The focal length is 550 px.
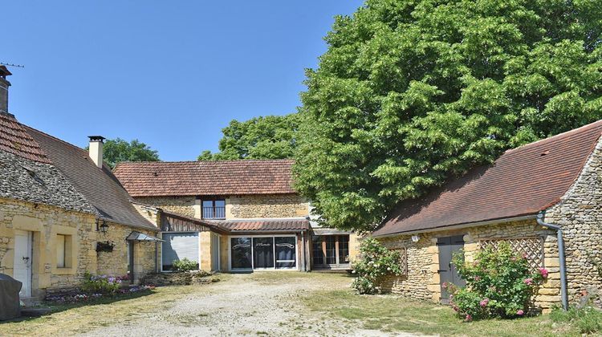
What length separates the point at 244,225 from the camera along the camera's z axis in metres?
29.5

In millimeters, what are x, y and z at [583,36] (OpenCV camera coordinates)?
(10047, -4689, 19484)

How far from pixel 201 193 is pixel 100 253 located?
11.5 meters

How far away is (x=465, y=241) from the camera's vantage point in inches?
567

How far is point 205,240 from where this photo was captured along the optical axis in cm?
2616

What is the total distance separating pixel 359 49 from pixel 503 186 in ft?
25.5

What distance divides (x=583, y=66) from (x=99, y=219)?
17.1m

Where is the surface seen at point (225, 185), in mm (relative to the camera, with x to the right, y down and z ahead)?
(-4247, 976, 31047)

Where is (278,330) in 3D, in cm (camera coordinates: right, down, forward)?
(-45, 329, 1116)

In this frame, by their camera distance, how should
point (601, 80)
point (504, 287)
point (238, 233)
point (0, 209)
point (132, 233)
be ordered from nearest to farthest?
point (504, 287)
point (0, 209)
point (601, 80)
point (132, 233)
point (238, 233)

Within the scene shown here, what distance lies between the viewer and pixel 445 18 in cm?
1820

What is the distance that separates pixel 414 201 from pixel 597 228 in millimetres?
7253

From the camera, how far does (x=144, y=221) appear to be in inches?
979

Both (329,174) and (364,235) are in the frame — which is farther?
(364,235)

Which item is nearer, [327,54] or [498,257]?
[498,257]

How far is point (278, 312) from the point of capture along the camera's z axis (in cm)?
1392

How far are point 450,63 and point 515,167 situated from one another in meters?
4.40

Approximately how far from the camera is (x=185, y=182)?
31516mm

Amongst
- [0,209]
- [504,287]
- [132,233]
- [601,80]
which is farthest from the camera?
[132,233]

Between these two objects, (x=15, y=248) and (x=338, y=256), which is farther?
(x=338, y=256)

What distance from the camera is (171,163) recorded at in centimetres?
3294

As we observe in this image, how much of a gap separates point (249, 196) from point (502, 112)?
16281 millimetres

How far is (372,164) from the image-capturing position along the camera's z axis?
1909cm
